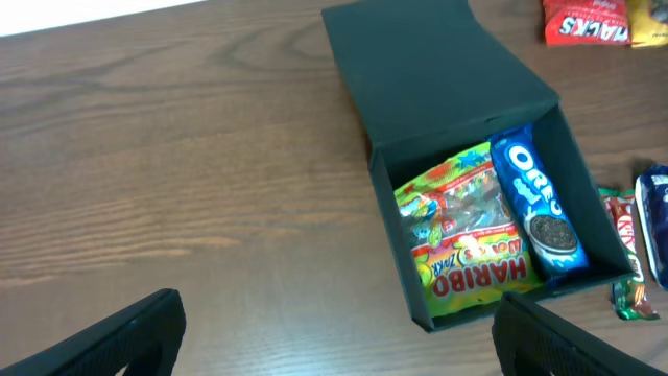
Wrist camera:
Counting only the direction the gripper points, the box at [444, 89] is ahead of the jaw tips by 317mm.
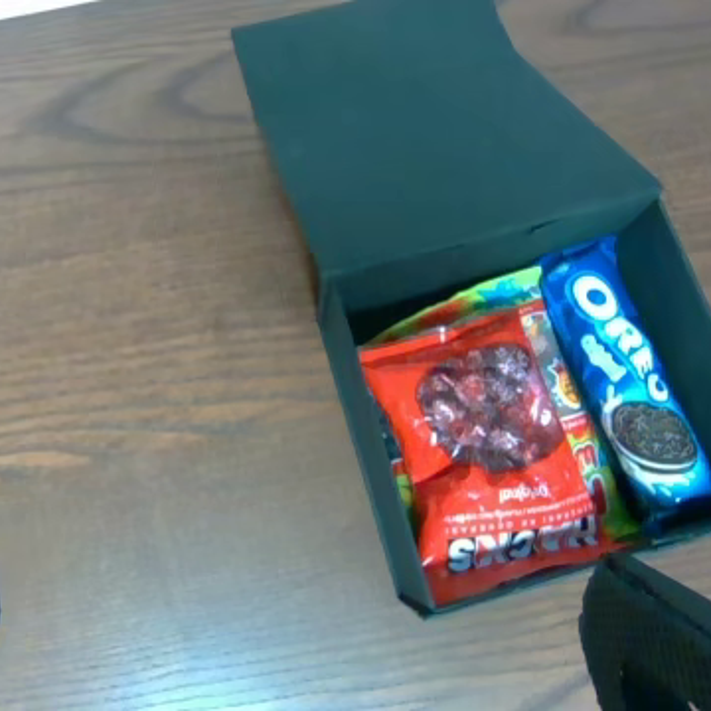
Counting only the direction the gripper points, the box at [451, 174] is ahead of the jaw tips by 328mm.
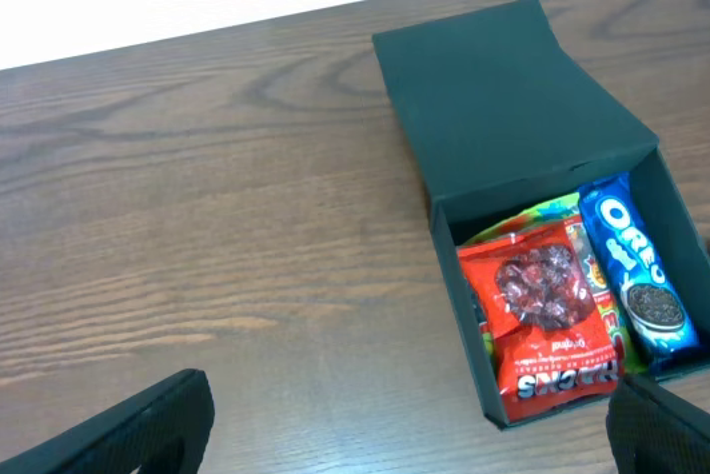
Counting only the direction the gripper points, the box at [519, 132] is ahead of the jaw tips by 326mm.
